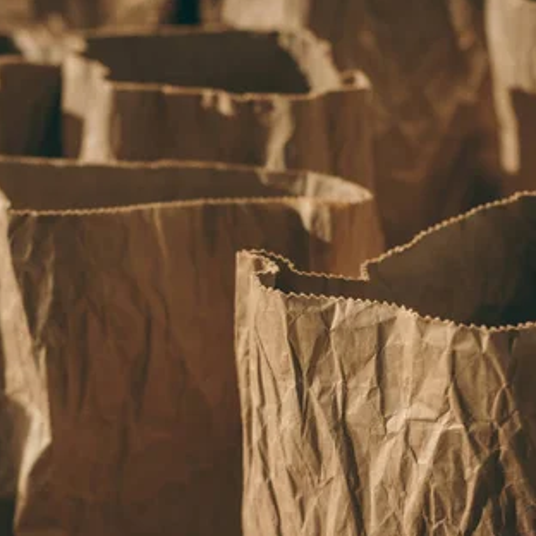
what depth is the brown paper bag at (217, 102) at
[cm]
239.8 centimetres
